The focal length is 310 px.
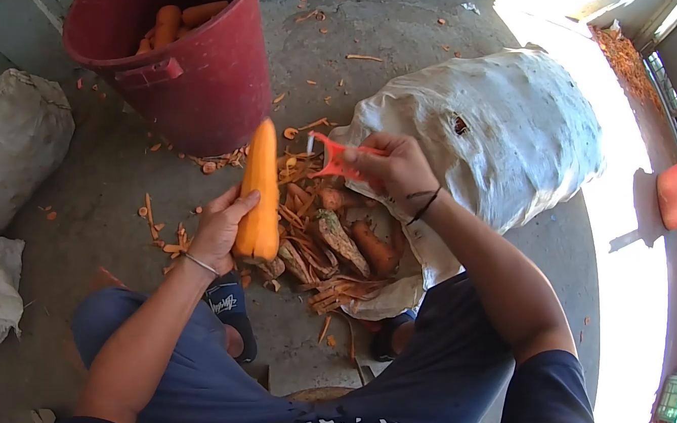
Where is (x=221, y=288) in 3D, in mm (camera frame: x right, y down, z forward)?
(-296, 200, 742)

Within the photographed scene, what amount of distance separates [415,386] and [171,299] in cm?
33.6

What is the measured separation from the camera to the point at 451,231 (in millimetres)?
366

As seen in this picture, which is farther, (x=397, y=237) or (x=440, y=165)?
(x=397, y=237)

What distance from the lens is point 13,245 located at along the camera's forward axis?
634 millimetres

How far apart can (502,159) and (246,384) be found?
661 millimetres

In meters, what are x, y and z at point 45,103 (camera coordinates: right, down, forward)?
(-0.841, -0.344, 0.569)

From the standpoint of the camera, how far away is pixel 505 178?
62.2cm

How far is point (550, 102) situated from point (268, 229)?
77.6 centimetres

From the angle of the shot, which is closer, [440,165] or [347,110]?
[440,165]

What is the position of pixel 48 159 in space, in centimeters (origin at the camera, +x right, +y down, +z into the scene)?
(-88.5, -17.7, 64.0)

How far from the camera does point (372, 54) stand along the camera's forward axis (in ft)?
3.27

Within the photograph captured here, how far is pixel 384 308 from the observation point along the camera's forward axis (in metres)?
0.76

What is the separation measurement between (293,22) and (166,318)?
1.09 m

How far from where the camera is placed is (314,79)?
3.090ft

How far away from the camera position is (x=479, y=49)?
1.06 metres

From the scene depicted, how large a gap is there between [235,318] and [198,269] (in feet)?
1.37

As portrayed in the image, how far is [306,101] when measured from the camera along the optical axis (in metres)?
0.92

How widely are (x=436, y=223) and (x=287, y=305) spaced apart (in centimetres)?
54.3

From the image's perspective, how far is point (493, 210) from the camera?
64.9 centimetres
